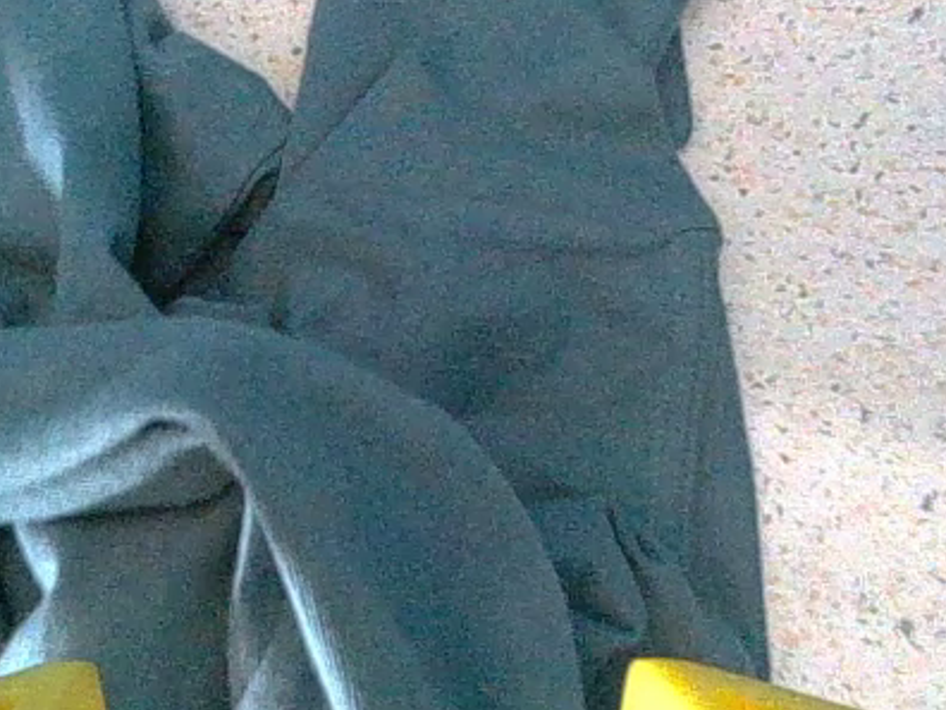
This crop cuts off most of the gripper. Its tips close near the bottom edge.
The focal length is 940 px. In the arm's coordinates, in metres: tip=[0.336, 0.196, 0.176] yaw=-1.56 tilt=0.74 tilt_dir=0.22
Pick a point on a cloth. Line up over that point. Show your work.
Cloth: at (321, 417)
Going straight down, the gripper lands at: (424, 673)
Offset right in the image ≈ -0.015 m
Offset up in the image ≈ 0.040 m
Image right, in the arm's axes = (cos(yaw), sin(yaw)) = (cos(-1.56), sin(-1.56)) = (0.011, -1.000)
Image up, in the arm's axes = (-sin(yaw), cos(yaw)) = (1.000, 0.011)
Move = offset right × image right + offset up × image up = -0.015 × (0.011, -1.000) + 0.040 × (1.000, 0.011) = (0.040, 0.015) m
Goal = tip + move = (0.336, 0.196) + (0.040, 0.015) = (0.376, 0.211) m
Distance to move = √(0.040² + 0.015²) = 0.043 m
Lined up already (within 0.02 m)? 0.043 ≥ 0.02, so no
